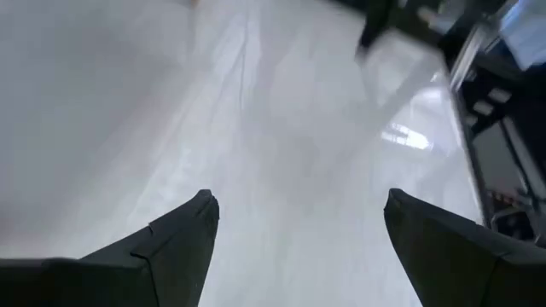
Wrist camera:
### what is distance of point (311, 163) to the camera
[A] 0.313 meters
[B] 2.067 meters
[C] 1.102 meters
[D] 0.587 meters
A

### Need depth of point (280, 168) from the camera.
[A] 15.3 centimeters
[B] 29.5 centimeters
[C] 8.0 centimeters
B

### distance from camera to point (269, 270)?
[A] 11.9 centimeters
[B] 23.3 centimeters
B

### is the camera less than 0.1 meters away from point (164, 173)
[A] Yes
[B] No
B

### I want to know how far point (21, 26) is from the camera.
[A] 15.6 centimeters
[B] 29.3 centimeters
B

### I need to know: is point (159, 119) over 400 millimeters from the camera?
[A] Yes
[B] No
B

